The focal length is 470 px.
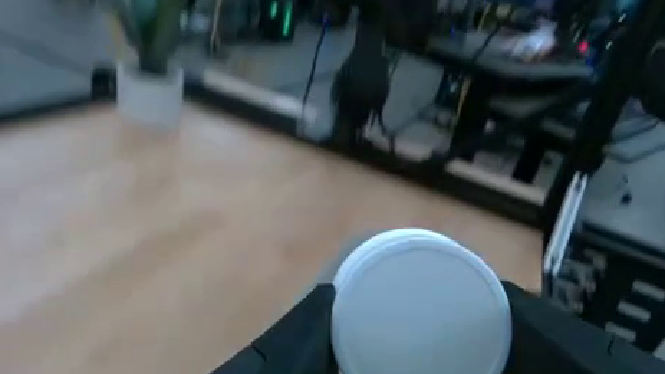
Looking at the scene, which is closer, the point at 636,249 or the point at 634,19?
the point at 634,19

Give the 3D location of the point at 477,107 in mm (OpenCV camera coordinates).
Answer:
(376, -205, 1191)

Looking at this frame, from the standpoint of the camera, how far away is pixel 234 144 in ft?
2.41

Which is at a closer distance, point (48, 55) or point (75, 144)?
point (75, 144)

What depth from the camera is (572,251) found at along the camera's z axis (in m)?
0.70

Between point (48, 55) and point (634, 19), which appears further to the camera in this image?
point (48, 55)

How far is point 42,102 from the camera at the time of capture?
70.5cm

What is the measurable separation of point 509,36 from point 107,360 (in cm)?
135.5

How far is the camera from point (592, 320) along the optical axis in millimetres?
713

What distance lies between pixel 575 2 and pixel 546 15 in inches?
5.90

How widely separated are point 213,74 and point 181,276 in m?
0.59

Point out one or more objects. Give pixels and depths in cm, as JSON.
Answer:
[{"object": "cap", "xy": [421, 324], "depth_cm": 9.0}]

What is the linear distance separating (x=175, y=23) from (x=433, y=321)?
0.70 m

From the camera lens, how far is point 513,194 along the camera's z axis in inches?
30.73

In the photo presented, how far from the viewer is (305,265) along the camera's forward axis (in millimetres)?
505

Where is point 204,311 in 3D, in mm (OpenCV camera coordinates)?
(-113, 111, 417)

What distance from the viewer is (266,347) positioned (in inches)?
2.87

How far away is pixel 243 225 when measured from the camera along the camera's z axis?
547 millimetres
